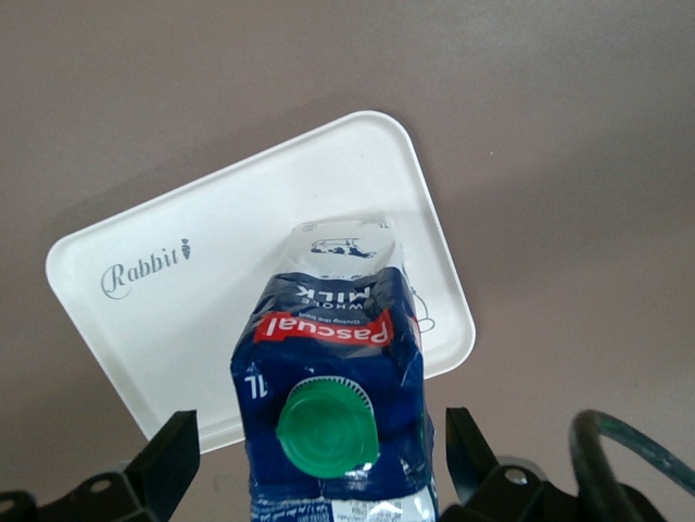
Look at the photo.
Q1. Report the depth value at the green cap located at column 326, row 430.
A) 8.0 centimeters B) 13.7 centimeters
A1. B) 13.7 centimeters

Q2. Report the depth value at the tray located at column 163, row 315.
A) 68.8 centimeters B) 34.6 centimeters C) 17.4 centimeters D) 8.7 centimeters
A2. B) 34.6 centimeters

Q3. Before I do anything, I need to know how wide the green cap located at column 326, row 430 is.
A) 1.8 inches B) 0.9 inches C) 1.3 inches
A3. C) 1.3 inches

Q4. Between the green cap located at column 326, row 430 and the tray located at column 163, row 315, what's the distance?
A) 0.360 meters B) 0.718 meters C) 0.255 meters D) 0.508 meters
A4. C) 0.255 meters

